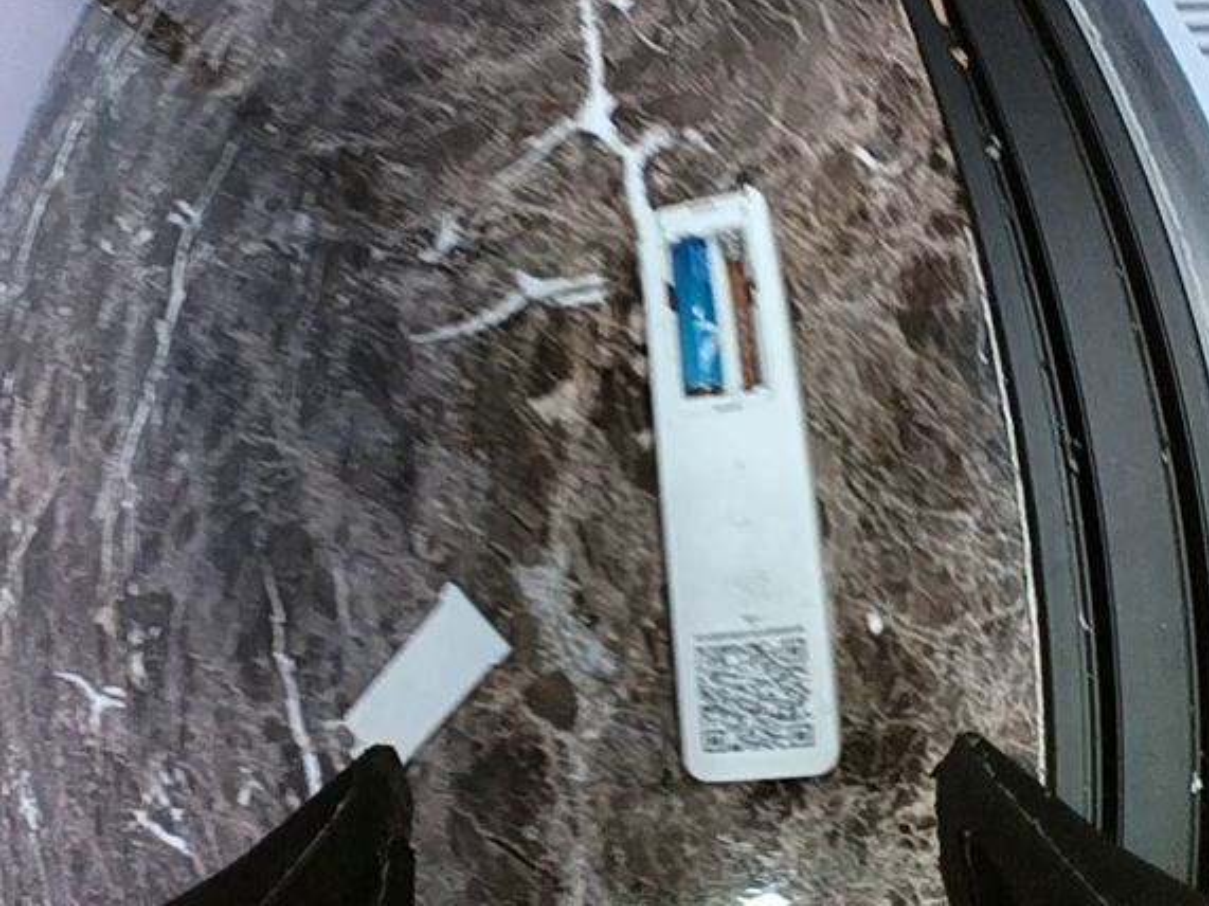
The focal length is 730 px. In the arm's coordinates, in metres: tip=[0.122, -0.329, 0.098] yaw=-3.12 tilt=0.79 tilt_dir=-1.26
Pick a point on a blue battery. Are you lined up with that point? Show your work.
Blue battery: at (693, 297)
Spot straight below the gripper: (753, 731)
Offset right in the picture ≈ -0.012 m
Offset up in the picture ≈ 0.106 m
Picture right, in the arm's axes = (cos(yaw), sin(yaw)) = (cos(-3.12), sin(-3.12)) = (-1.000, -0.022)
Picture up, in the arm's axes = (-sin(yaw), cos(yaw)) = (0.022, -1.000)
Move = offset right · picture right + offset up · picture up = -0.012 · (-1.000, -0.022) + 0.106 · (0.022, -1.000) = (0.014, -0.106) m
Target = tip + move = (0.122, -0.329) + (0.014, -0.106) = (0.136, -0.435) m
Distance to move = √(0.014² + (-0.106)²) = 0.107 m
Lined up (within 0.02 m)? 0.107 ≥ 0.02, so no
